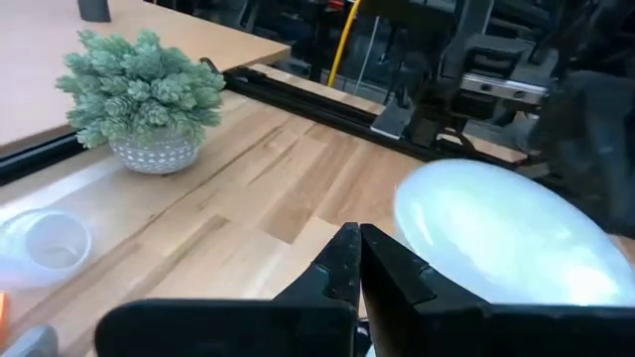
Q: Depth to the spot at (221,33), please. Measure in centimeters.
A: I'd estimate 93 cm.
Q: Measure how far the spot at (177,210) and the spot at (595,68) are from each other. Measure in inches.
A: Around 14 in, point to point.
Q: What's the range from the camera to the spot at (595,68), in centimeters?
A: That's 17 cm.
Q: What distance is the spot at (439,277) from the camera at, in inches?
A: It's 3 in away.
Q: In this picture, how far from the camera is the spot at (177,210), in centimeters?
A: I'd estimate 33 cm.
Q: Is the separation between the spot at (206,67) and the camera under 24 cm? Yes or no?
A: No
